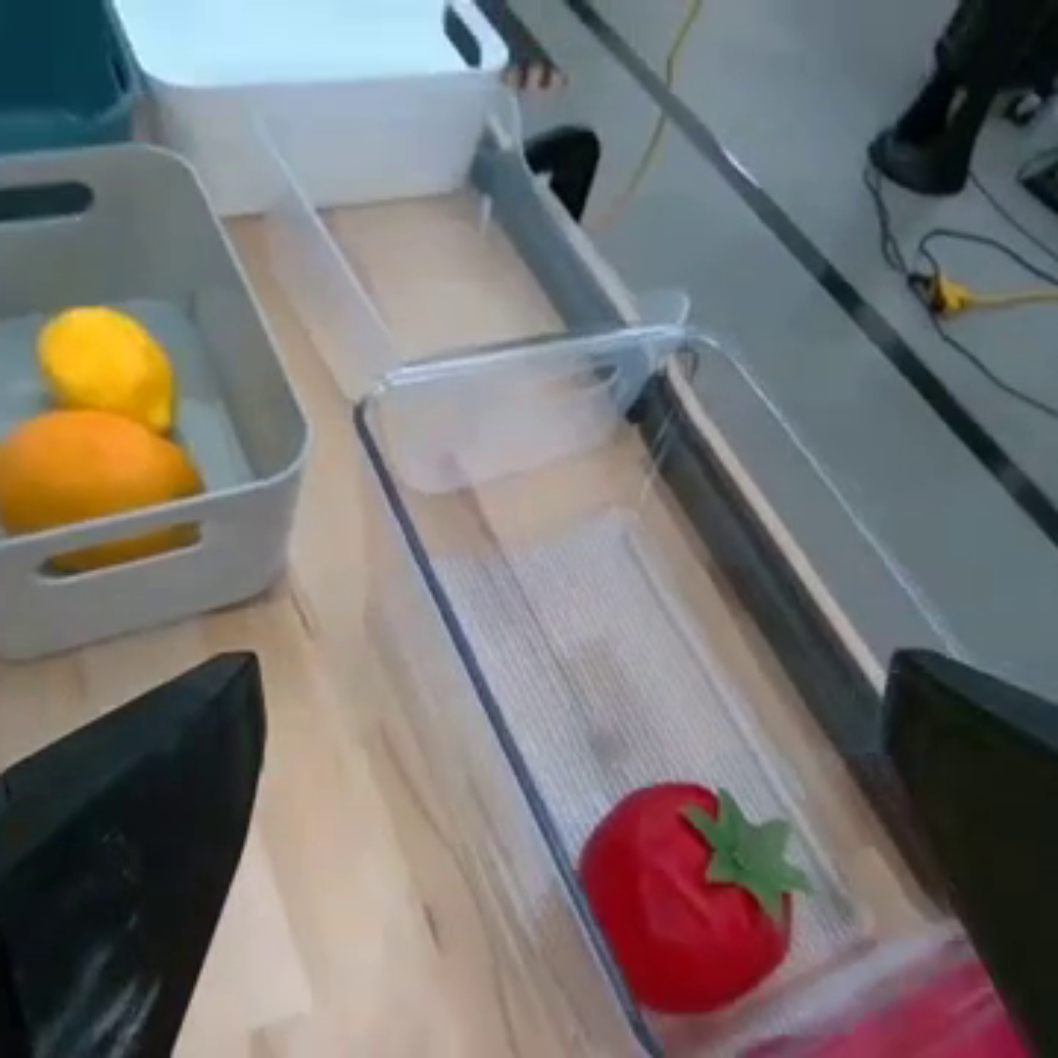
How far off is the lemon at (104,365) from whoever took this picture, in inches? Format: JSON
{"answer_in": 15.1}

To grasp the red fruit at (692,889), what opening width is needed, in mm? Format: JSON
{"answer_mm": 66}

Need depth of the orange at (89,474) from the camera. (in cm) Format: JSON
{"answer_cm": 33.9}

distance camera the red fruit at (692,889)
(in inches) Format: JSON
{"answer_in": 11.0}

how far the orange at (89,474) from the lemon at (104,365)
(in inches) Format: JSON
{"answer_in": 2.6}

